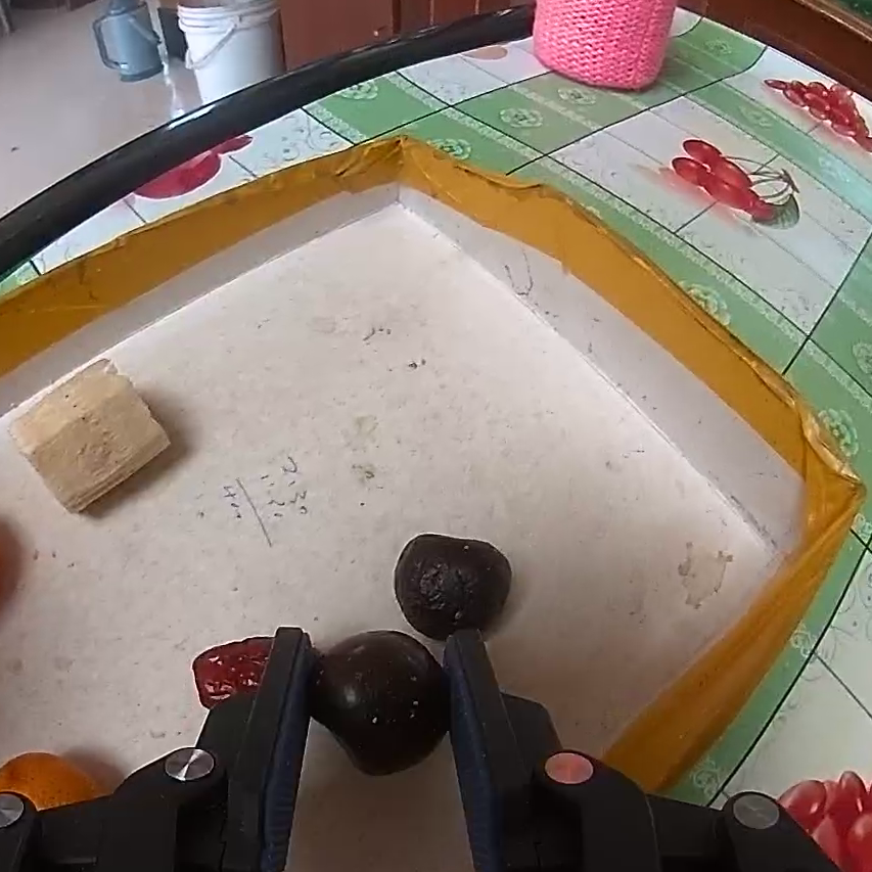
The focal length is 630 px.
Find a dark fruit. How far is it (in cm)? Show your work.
Pixel: (377, 695)
Edge pixels: (336, 739), (431, 655)
Apparent span = √((431 - 336)² + (739 - 655)²) = 127 px
Actual span ≈ 2.3 cm
Depth = focal length · actual span / apparent span = 630 · 2.3 / 127 = 11.4 cm
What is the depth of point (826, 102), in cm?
29.2
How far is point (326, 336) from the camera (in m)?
0.188
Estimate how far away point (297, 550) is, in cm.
15.7
